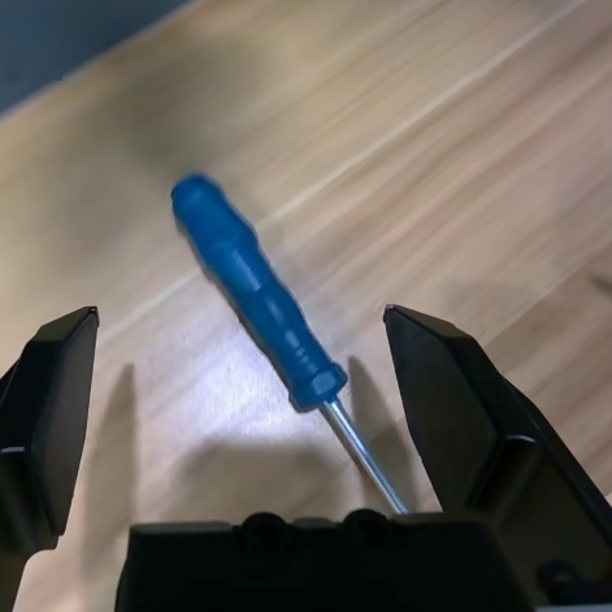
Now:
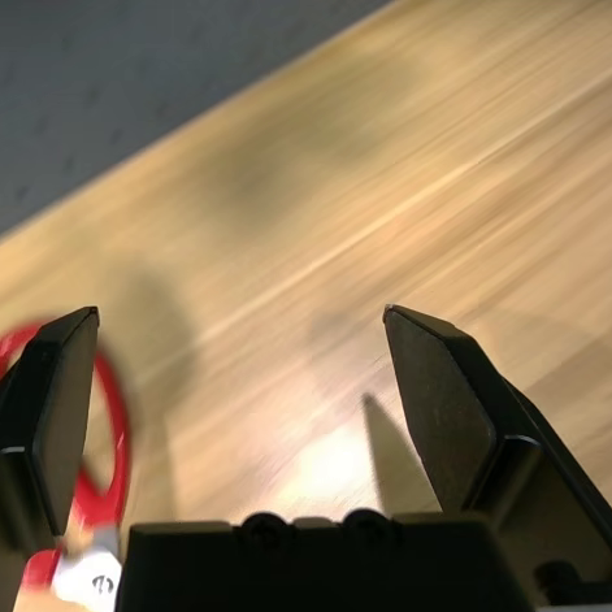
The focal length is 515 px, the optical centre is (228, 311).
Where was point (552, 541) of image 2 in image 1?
on the gripper
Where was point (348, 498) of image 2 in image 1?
hidden
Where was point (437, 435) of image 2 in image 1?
on the gripper
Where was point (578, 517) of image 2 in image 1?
on the gripper
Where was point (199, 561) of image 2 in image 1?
on the gripper
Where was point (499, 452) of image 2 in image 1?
on the gripper
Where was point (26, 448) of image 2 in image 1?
on the gripper
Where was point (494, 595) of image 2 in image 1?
on the gripper
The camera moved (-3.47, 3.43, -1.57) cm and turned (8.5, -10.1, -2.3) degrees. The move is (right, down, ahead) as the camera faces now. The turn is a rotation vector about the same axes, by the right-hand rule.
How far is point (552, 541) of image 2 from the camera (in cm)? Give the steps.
Same point in image 1: it moves with the camera, so can't triangulate
Depth ≈ 7.6 cm
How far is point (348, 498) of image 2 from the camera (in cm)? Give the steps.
Same point in image 1: hidden, so can't triangulate
Depth ≈ 17.1 cm
